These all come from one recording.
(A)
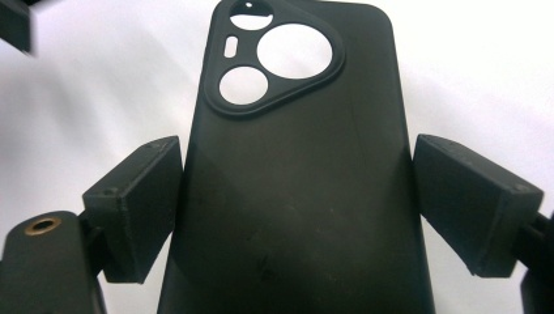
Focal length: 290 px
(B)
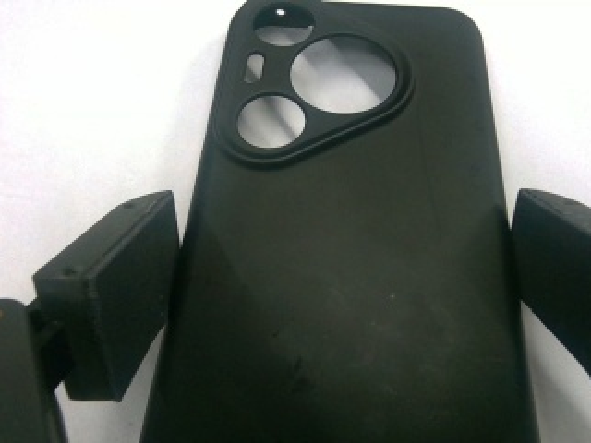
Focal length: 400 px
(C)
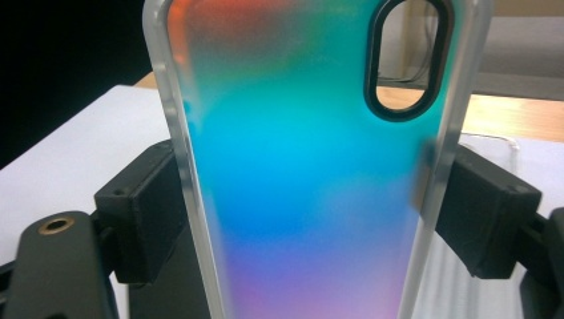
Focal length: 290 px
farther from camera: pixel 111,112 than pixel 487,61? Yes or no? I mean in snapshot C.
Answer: no
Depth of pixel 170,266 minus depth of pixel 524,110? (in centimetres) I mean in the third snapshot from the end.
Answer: around -8.5cm
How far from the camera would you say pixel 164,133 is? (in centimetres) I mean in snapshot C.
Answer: around 44.9cm
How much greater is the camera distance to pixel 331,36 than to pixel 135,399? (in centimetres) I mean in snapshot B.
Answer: around 2.4cm
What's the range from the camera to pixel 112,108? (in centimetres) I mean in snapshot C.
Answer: around 53.7cm
